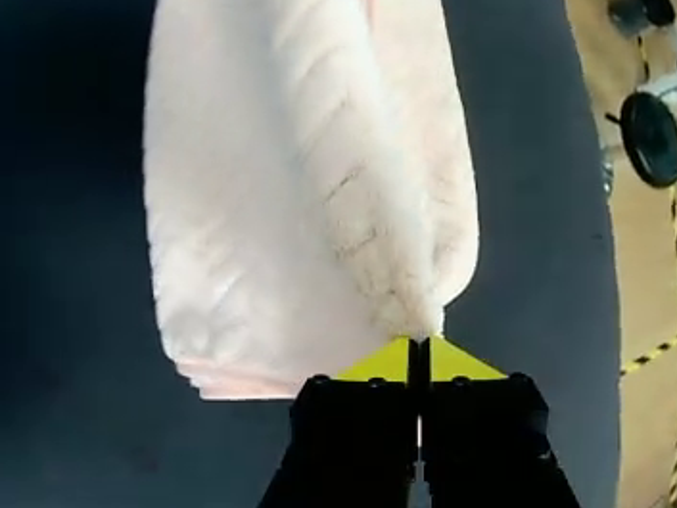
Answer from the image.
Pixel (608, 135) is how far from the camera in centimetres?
117.3 centimeters.
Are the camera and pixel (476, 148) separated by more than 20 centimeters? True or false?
True.
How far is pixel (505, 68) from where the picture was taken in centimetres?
29.3 centimeters.
